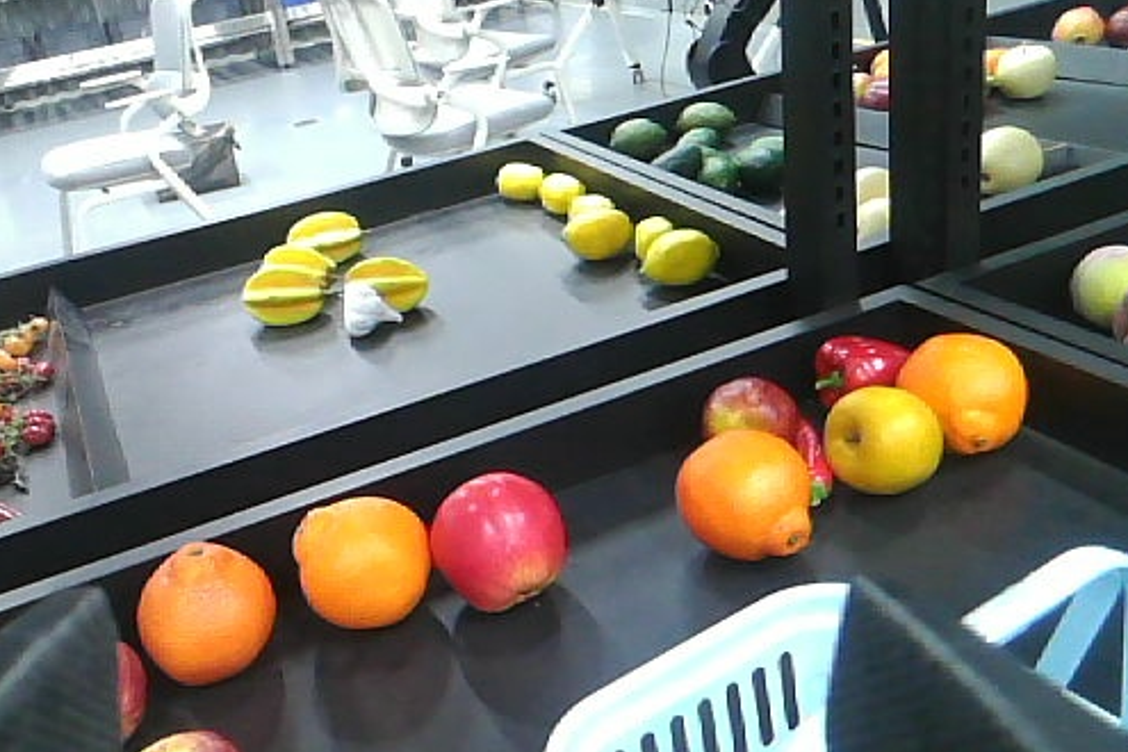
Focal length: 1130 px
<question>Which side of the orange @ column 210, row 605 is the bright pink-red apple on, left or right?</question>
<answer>right</answer>
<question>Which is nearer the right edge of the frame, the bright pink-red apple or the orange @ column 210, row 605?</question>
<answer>the bright pink-red apple</answer>
